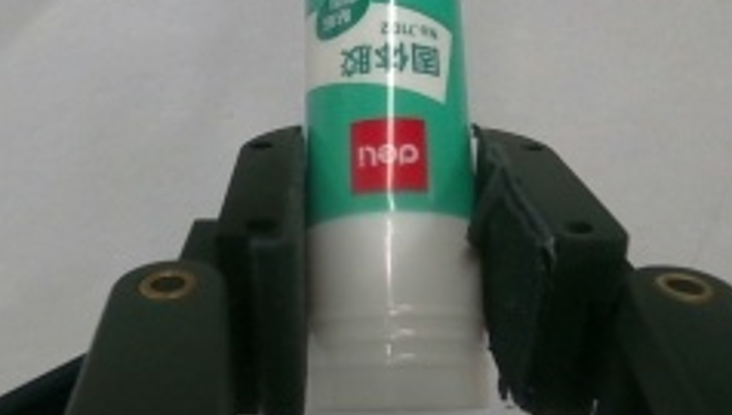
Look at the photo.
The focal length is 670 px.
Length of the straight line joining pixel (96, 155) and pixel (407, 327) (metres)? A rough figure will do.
approx 0.10 metres

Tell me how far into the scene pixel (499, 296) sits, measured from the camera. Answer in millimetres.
79 millimetres.

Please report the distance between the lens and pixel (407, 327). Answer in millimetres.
I'd say 77 millimetres.

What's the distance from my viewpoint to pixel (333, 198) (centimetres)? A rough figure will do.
8 centimetres.

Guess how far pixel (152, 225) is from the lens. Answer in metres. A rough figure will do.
It's roughly 0.15 metres from the lens.

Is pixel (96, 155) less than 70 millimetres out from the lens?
no

